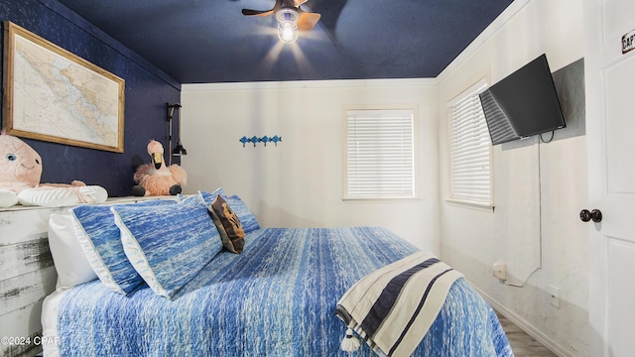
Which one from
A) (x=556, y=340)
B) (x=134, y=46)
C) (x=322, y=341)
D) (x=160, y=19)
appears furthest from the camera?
(x=134, y=46)

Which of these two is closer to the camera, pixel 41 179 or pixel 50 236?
pixel 50 236

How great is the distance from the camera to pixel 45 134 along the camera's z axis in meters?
1.78

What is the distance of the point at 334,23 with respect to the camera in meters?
2.22

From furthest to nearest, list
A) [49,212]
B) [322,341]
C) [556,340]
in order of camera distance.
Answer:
[556,340] > [49,212] > [322,341]

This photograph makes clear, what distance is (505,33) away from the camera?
2.12 metres

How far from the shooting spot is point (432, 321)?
3.22 feet

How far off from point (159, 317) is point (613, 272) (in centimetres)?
205

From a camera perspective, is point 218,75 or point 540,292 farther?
point 218,75

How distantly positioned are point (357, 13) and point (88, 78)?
222 cm

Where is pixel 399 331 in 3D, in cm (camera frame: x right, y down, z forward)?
(31, 57, 98)

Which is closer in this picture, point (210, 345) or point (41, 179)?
point (210, 345)

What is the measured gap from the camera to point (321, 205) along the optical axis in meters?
3.42

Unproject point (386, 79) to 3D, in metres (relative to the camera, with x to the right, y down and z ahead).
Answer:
(0.89, -1.28, 3.39)

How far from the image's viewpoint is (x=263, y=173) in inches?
136

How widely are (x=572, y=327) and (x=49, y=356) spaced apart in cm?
270

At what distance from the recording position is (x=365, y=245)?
187 centimetres

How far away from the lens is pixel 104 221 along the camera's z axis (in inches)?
46.4

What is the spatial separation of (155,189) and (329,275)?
2.06 m

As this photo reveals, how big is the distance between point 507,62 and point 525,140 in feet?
2.19

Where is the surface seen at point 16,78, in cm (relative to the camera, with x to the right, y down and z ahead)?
(-187, -62, 162)

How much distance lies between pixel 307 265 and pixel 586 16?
1.99 metres

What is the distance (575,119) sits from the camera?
60.7 inches
